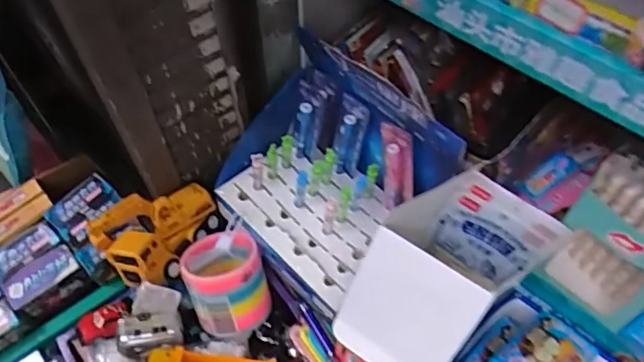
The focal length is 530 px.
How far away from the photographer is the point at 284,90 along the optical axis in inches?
25.11

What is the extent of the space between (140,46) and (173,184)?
20.4 centimetres

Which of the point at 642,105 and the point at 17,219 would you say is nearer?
the point at 642,105

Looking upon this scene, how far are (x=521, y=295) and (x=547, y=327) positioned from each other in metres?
0.05

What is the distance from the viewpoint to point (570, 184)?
1.804ft

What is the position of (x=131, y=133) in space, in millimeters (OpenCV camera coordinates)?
(-199, -49, 555)

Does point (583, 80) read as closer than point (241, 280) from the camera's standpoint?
Yes

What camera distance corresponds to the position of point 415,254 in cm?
43.9

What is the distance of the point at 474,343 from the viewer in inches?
22.05

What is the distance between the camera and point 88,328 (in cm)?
61.0

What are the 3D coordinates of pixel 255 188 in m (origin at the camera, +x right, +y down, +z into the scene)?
(-0.082, 0.010, 0.653)

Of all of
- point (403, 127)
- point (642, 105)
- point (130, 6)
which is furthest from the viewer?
point (403, 127)

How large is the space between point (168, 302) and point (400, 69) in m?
0.36

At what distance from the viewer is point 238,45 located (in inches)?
22.50

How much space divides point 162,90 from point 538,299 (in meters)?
0.47

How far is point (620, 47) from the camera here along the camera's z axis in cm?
35.0

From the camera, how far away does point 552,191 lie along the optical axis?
21.73 inches

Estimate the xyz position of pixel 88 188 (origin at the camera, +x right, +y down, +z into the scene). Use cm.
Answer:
(-29.2, 0.9, 66.7)

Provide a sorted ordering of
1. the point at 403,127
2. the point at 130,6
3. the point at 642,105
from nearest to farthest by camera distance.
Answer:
the point at 642,105, the point at 130,6, the point at 403,127

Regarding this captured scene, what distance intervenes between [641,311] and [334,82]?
1.239 ft

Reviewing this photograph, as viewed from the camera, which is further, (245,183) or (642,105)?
(245,183)

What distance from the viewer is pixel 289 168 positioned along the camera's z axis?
0.66 metres

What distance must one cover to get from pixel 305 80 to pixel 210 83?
0.356 ft
